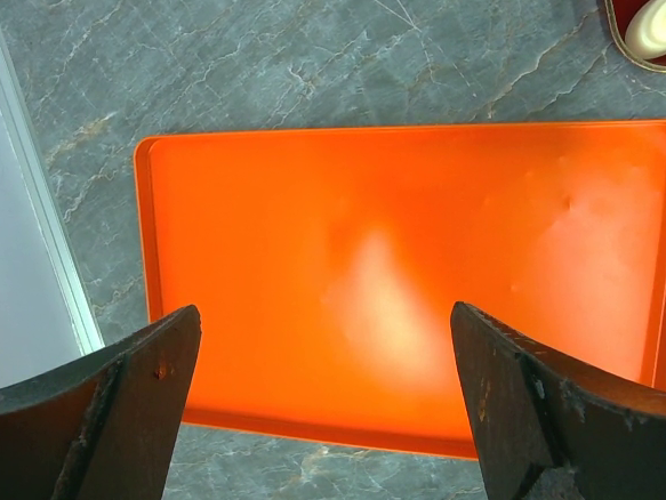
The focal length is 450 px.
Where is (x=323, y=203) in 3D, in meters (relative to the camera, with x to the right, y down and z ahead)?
(-0.006, -0.029, 0.282)

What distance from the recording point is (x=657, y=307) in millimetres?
249

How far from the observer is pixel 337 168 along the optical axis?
27.6cm

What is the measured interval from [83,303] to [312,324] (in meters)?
0.18

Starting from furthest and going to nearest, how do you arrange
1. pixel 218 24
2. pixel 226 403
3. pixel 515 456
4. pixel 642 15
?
1. pixel 226 403
2. pixel 218 24
3. pixel 642 15
4. pixel 515 456

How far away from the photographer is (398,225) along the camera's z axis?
10.80 inches

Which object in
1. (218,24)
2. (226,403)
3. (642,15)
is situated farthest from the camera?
(226,403)

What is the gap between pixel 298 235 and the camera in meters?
0.29

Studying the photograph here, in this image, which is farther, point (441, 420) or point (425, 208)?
point (441, 420)

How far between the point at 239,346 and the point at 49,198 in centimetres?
18.0

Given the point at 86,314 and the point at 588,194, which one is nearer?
the point at 588,194

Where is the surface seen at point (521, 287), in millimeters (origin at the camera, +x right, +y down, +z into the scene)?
(111, 22, 264)

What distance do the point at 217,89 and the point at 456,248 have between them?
180mm

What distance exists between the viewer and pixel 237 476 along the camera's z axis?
332mm

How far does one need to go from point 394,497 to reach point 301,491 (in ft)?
0.22

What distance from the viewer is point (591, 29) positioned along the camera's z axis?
23.6cm

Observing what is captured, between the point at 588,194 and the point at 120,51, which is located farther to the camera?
the point at 120,51

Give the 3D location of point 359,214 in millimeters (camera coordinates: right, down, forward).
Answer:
(16, -22, 278)

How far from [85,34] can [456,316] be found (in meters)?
0.31

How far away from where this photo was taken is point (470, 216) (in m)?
0.26

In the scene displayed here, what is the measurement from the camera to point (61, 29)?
0.30 metres

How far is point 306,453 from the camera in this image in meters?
0.32

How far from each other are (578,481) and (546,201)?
0.21 m
